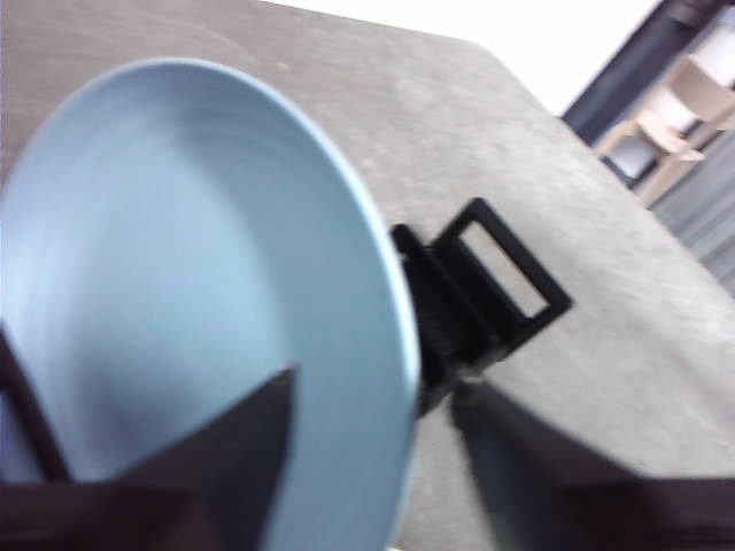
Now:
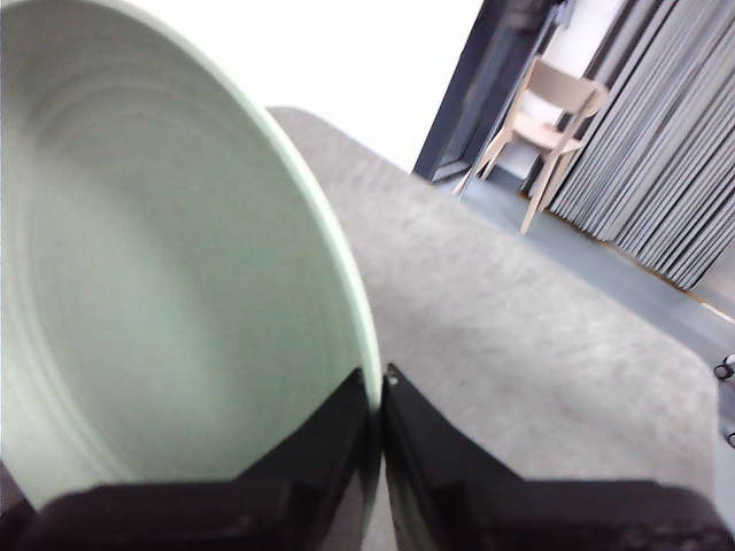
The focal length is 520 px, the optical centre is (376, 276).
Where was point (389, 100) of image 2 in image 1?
[553, 60]
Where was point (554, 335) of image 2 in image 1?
[676, 302]
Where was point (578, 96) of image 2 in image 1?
[716, 107]
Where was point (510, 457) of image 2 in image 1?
[635, 372]
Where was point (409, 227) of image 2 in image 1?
[569, 176]
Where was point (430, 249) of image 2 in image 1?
[584, 200]
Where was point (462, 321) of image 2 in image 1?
[606, 265]
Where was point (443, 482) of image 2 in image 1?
on the gripper
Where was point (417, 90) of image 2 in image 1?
[580, 56]
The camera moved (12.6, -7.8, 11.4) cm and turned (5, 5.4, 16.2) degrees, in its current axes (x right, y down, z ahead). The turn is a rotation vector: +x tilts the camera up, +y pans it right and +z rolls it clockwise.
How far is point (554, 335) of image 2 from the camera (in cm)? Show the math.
Match in image 1: (676, 302)
Lens distortion: small
With the camera's turn undone = (676, 302) rotated by (-5, -5.4, -16.2) degrees = (617, 270)
Disparity in y = 270 − 335 = -65 px
Pixels from centre = 270 − 276 = -6 px
Depth = (focal length × move down − pixels from centre × move ahead) ÷ disparity = (520 × (-7.8) − (-6) × 11.4) ÷ (-65) = (-4056 − (-68.4)) ÷ (-65) = -3987.6 ÷ (-65) = 61.3 cm
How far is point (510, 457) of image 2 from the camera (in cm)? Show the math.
Match in image 1: (635, 372)
Lens distortion: small
With the camera's turn undone = (635, 372) rotated by (-5, -5.4, -16.2) degrees = (602, 346)
Disparity in y = 346 − 457 = -111 px
Pixels from centre = 346 − 276 = 70 px
Depth = (focal length × move down − pixels from centre × move ahead) ÷ disparity = (520 × (-7.8) − 70 × 11.4) ÷ (-111) = (-4056 − 798) ÷ (-111) = -4854 ÷ (-111) = 43.7 cm
